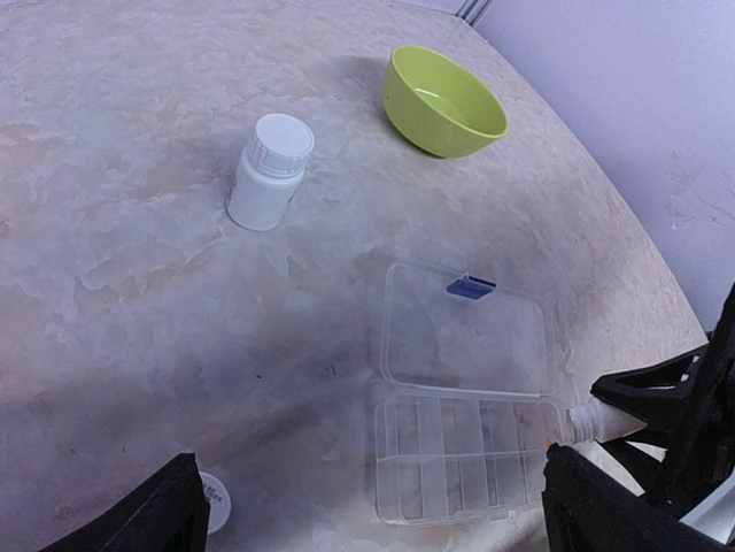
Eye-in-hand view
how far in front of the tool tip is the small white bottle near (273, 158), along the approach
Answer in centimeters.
11.3 cm
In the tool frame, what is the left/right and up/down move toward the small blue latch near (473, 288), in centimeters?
6.4 cm to the right and 2.6 cm down
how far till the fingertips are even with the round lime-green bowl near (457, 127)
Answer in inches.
8.7 in
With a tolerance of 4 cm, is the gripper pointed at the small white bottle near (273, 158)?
no
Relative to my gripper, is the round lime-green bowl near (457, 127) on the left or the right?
right
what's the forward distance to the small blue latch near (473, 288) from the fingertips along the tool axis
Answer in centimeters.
15.2 cm
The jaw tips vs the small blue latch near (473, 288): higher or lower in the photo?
lower
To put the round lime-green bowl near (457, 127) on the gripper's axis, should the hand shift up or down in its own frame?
up
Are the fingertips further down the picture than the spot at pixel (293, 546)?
no
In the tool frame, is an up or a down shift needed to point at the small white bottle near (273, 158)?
up
